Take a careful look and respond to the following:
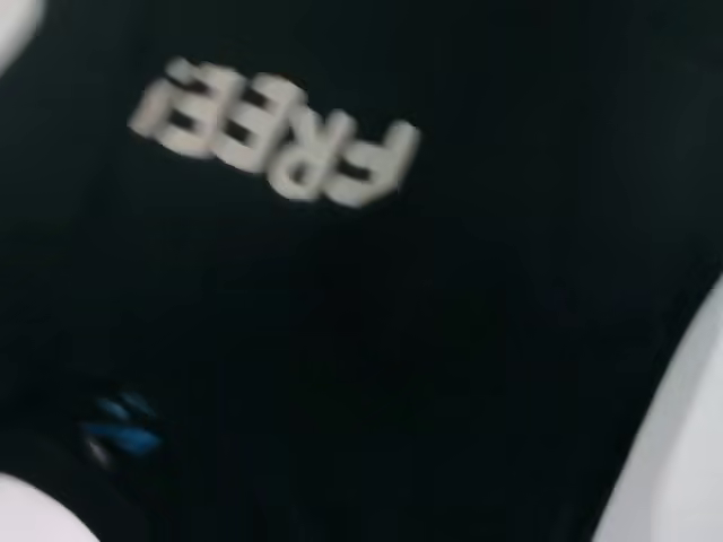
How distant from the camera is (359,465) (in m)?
0.28

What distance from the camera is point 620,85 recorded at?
29.5 cm

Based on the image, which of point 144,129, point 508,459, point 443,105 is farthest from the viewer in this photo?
point 144,129

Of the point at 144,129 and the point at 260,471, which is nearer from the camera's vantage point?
the point at 260,471

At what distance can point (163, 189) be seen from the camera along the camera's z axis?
1.230 ft

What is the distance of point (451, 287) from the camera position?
0.29 meters

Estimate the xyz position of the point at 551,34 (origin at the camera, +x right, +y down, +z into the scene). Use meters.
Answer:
(0.084, -0.109, 0.316)

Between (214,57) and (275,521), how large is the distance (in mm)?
258

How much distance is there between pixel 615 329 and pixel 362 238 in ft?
0.39

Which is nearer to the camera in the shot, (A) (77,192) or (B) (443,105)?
(B) (443,105)

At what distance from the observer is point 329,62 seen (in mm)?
364

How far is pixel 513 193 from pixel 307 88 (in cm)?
13.2

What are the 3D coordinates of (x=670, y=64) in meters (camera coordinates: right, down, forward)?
(0.127, -0.087, 0.291)

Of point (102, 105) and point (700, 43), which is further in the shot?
point (102, 105)

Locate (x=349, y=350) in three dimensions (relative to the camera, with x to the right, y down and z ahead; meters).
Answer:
(-0.008, 0.035, 0.300)

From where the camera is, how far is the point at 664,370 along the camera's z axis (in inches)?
9.88

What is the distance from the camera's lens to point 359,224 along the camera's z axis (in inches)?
12.61

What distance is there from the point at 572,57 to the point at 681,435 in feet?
0.55

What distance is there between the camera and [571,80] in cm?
30.4

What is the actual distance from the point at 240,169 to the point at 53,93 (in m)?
0.16

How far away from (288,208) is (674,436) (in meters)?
0.20

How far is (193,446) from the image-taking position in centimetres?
31.3

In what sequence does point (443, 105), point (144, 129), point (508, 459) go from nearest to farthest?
point (508, 459)
point (443, 105)
point (144, 129)
